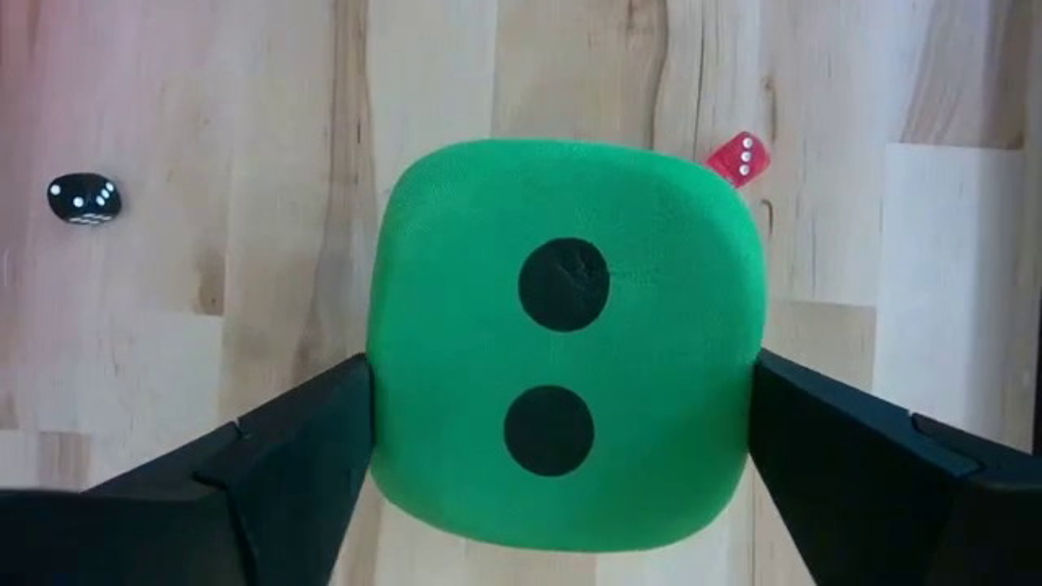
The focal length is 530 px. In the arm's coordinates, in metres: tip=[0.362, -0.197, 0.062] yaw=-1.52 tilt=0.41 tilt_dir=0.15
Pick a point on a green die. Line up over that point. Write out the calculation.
Green die: pixel (570, 295)
Spot straight below the gripper: (568, 380)
Offset right in the picture ≈ 0.000 m
Offset up in the picture ≈ 0.017 m
Picture right, in the arm's axes = (cos(yaw), sin(yaw)) = (cos(-1.52), sin(-1.52)) = (0.051, -0.999)
Picture up, in the arm's axes = (-sin(yaw), cos(yaw)) = (0.999, 0.051)
Move = offset right × picture right + offset up × picture up = 0.000 × (0.051, -0.999) + 0.017 × (0.999, 0.051) = (0.017, 0.001) m
Target = tip + move = (0.362, -0.197) + (0.017, 0.001) = (0.379, -0.196) m
Length of the move = √(0.017² + 0.001²) = 0.017 m
Lined up already (within 0.02 m)? 0.017 < 0.02, so yes
